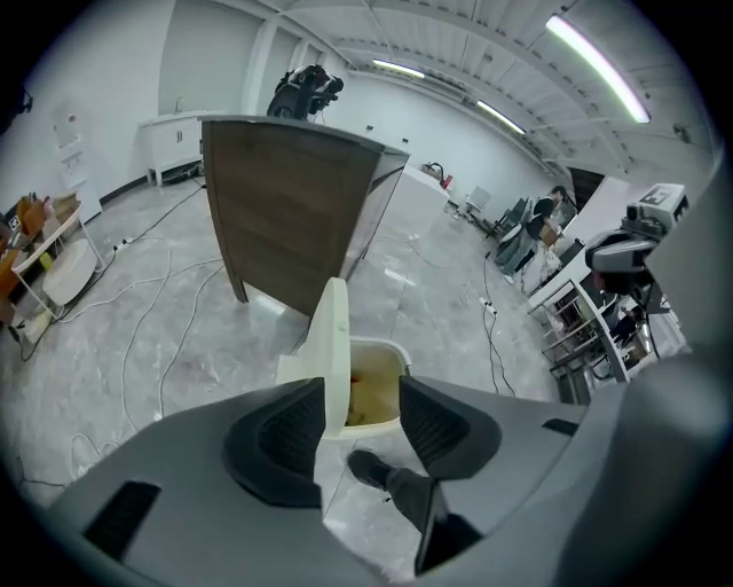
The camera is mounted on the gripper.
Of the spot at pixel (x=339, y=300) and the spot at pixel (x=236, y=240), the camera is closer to the spot at pixel (x=339, y=300).
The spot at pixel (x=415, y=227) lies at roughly 1.8 m from the camera.
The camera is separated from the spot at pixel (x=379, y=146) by 0.2 m.
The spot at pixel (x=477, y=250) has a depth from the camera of 2.5 m.
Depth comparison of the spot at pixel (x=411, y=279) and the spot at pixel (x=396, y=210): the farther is the spot at pixel (x=396, y=210).
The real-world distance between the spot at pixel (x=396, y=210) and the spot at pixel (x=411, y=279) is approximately 0.9 m.
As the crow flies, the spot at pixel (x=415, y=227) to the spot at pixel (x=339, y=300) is 1.9 m.
